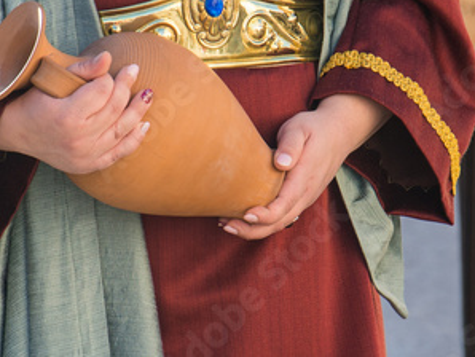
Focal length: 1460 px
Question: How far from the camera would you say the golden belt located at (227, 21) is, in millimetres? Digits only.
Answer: 1651

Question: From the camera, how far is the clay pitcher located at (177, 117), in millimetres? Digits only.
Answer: 1451

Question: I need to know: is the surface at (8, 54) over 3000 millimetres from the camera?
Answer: nope

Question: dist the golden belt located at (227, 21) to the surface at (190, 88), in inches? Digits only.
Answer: 8.0

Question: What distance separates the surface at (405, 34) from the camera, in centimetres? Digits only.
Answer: 172.1

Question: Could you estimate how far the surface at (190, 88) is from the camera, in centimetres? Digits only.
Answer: 146.6

